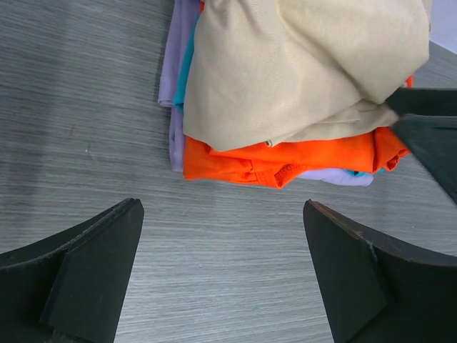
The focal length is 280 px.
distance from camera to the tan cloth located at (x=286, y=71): 19 cm
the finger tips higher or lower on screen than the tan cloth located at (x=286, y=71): Lower
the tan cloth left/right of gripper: Right
